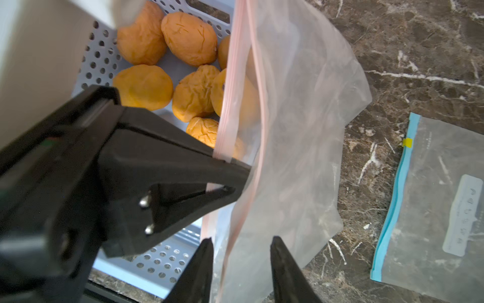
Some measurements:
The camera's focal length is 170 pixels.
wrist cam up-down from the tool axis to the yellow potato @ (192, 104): up 36 mm
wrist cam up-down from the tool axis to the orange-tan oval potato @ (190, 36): up 114 mm
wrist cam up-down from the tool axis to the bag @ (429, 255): down 183 mm
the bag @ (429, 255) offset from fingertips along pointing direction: 120 mm
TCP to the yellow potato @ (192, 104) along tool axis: 173 mm
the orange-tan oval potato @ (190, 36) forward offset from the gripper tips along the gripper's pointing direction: 201 mm
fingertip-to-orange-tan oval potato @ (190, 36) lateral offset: left 70 mm
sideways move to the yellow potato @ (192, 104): left 70 mm
